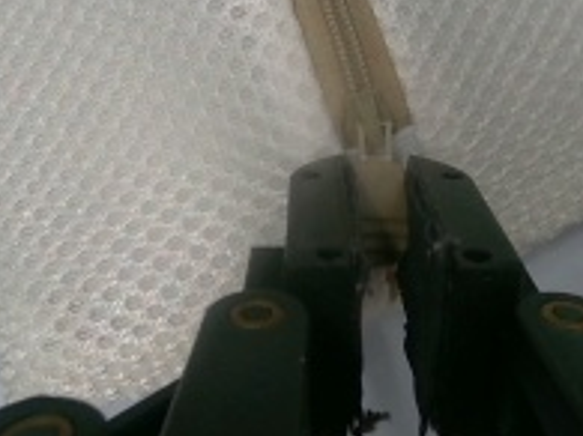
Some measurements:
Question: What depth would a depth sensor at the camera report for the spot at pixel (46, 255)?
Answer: 13.0 centimetres

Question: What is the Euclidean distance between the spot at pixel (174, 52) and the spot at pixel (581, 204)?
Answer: 8.7 centimetres

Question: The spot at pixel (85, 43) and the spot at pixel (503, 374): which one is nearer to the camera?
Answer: the spot at pixel (503, 374)

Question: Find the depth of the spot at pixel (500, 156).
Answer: 12.7 centimetres

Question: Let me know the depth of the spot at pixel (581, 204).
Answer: 12.7 centimetres

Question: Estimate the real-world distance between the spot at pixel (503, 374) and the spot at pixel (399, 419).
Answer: 5.9 centimetres

